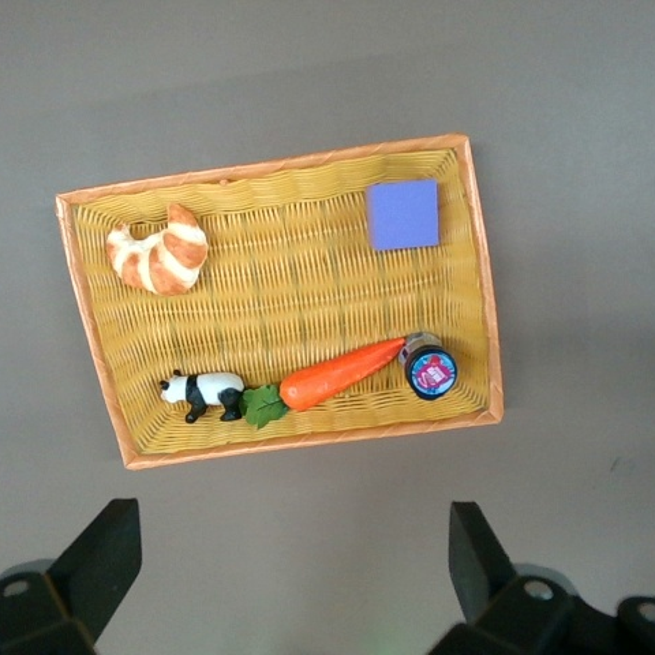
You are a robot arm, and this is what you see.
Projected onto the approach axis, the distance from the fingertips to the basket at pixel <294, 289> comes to 414 mm.
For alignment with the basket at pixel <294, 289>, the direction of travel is left.
